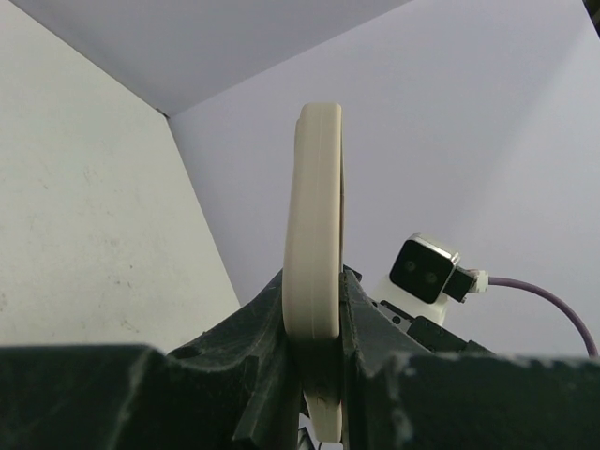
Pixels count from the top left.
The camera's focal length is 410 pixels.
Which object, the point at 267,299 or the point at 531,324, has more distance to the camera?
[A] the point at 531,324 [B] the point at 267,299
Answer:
[A]
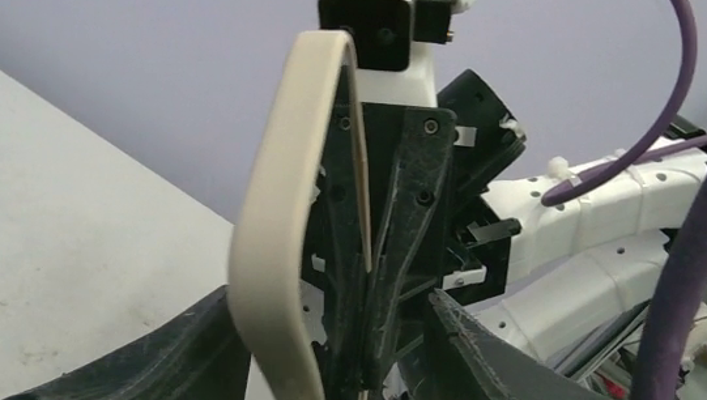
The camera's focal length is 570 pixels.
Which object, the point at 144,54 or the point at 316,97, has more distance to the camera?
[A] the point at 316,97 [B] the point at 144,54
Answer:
[B]
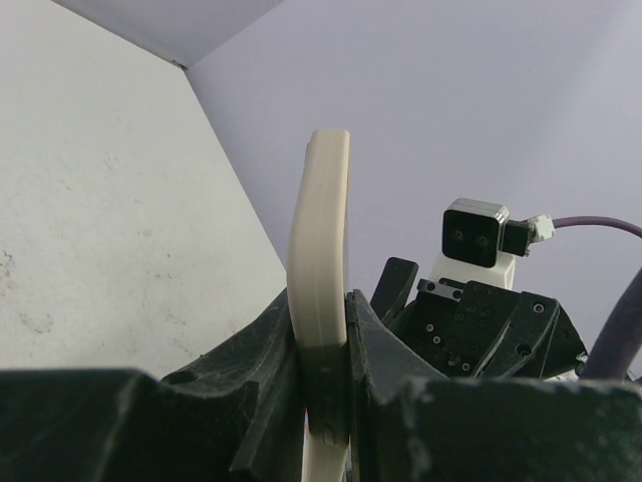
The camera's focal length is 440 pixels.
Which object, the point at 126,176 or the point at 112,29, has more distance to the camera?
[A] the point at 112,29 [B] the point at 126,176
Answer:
[A]
